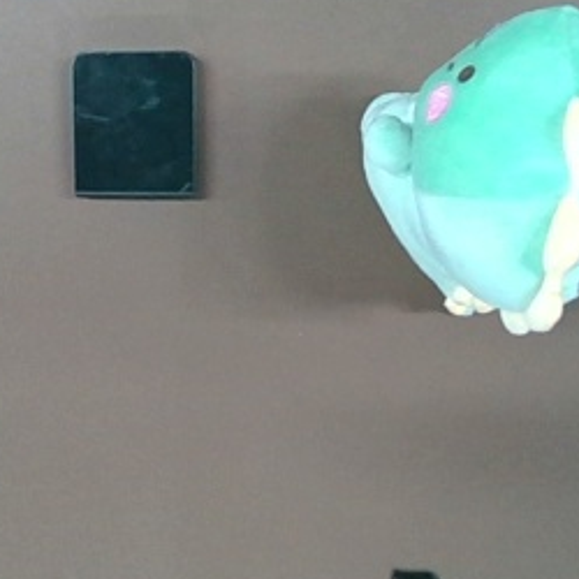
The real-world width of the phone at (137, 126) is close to 7.4 centimeters.
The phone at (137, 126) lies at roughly 52.0 centimeters from the camera.
